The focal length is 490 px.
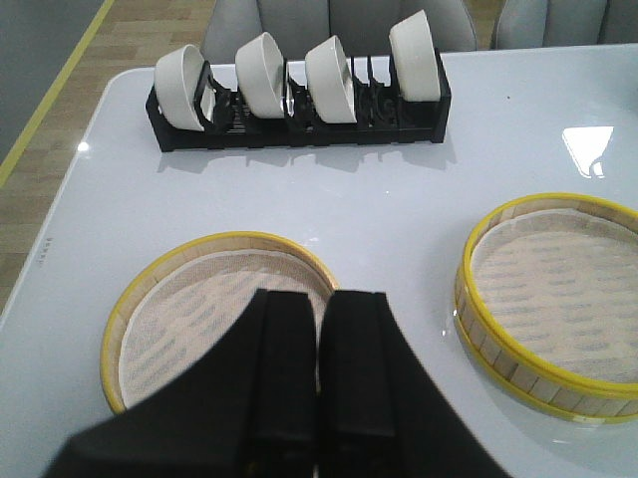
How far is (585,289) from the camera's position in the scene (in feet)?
1.581

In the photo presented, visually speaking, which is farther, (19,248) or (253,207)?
(19,248)

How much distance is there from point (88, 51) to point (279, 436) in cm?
277.6

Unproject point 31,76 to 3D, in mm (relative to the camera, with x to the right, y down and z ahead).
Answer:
(-1242, -606, 2122)

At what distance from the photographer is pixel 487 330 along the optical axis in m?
0.427

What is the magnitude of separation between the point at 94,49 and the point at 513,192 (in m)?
2.438

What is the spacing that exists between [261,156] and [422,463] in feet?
2.081

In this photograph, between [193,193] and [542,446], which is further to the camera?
[193,193]

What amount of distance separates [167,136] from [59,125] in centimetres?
163.9

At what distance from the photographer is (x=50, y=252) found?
58.6cm

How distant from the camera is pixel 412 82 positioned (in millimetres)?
627

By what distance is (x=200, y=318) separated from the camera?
49.2 cm

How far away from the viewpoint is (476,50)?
83.6cm

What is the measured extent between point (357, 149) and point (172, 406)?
62.7cm

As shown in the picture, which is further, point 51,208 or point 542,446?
point 51,208

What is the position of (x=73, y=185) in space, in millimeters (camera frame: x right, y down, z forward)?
(-330, -42, 659)

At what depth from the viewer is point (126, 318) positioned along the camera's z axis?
1.546ft

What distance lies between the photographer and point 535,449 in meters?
0.418

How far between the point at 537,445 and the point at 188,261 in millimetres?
369

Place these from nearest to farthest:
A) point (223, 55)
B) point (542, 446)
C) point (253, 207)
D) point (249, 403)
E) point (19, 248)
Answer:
point (249, 403)
point (542, 446)
point (253, 207)
point (223, 55)
point (19, 248)

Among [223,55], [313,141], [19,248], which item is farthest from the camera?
[19,248]

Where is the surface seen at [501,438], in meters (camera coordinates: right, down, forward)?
(0.157, 0.192, 0.425)

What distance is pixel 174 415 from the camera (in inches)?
2.74
